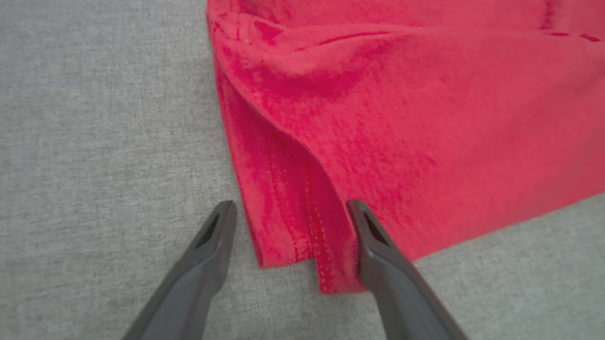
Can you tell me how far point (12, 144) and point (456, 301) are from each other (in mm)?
181

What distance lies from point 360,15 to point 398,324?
0.472 feet

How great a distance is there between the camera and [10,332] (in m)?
0.08

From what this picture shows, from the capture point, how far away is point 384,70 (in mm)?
122

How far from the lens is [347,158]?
0.366 ft

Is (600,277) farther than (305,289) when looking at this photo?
Yes

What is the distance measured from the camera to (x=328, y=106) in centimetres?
11.8

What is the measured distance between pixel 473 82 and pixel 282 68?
0.284 feet

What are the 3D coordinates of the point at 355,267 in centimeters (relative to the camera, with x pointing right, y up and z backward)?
(1.8, -3.2, -9.0)

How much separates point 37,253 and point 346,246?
0.338 ft

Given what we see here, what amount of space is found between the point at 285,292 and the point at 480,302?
84 millimetres

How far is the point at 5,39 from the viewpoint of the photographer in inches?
4.41

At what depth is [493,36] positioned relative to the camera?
0.440ft

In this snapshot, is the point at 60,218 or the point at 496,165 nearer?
the point at 60,218

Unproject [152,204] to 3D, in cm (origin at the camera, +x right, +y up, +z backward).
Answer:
(-5.4, -1.2, -9.8)

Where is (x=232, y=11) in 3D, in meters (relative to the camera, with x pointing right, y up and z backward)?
(-0.032, 0.072, -0.129)

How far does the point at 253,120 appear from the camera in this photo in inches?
4.47

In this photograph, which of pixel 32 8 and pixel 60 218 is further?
pixel 32 8

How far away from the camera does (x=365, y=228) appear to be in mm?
87

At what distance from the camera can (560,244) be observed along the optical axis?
130 mm

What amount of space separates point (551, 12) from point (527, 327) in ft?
0.60
